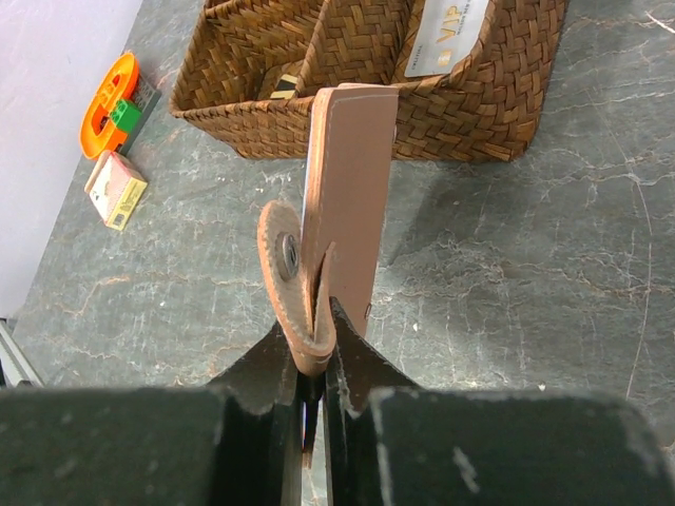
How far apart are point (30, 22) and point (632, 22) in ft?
2.539

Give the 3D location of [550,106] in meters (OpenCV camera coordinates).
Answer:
(0.114, -0.078, 0.249)

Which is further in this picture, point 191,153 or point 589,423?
point 191,153

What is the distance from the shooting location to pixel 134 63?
22.47 inches

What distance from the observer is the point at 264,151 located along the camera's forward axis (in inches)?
14.37

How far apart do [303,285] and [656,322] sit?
16.8 cm

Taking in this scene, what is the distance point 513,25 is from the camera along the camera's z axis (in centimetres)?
20.9

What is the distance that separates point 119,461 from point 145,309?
1.475 ft

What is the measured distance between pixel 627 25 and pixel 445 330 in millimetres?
181

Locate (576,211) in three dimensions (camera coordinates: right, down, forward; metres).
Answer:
(0.116, -0.020, 0.226)

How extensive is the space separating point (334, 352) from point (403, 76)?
26.5 centimetres

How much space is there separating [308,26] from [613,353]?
29.5cm

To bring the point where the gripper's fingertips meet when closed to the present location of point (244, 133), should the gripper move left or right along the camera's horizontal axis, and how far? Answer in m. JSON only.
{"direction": "left", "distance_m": 0.062}

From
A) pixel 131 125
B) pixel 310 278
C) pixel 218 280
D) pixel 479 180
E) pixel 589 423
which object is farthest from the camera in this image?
pixel 131 125

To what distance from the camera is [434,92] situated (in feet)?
0.681

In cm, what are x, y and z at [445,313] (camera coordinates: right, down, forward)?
(5.9, 3.3, 25.2)

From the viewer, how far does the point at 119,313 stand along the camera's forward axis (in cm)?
47.2

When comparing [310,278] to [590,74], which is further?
[590,74]

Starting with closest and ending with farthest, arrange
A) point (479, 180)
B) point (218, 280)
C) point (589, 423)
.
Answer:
point (589, 423)
point (479, 180)
point (218, 280)

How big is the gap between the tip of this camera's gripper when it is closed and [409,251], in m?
0.139

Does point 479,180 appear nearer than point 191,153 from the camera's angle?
Yes

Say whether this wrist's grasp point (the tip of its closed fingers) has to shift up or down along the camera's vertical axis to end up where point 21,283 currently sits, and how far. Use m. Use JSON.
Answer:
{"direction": "down", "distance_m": 0.032}

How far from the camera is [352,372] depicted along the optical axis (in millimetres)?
85

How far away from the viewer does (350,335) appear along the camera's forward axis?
107mm

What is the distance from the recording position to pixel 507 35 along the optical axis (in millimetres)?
207

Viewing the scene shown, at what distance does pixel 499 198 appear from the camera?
25.2 cm

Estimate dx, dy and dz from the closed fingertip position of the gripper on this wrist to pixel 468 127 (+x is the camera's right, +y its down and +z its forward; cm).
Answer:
(7.3, -8.0, 8.2)
